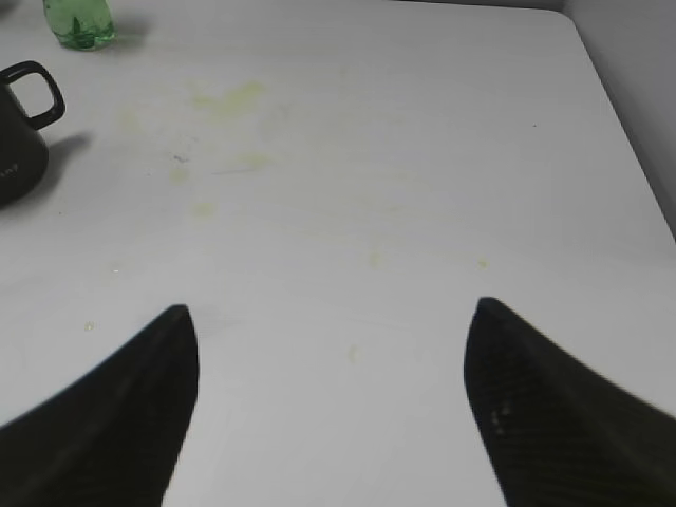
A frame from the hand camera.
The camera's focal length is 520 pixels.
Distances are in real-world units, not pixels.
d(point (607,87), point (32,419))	615 millimeters
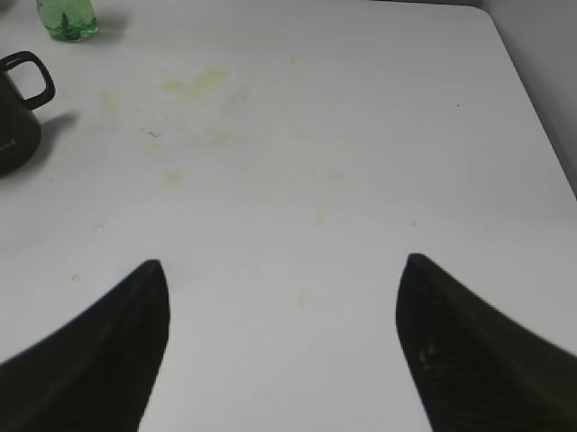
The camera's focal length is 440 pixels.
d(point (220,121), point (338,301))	227 millimeters
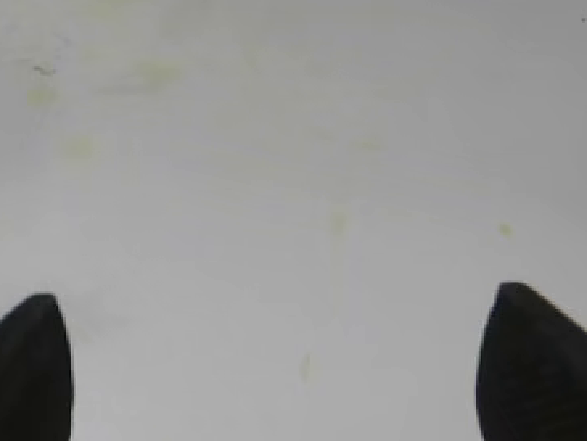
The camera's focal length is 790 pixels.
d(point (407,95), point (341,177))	72 millimeters
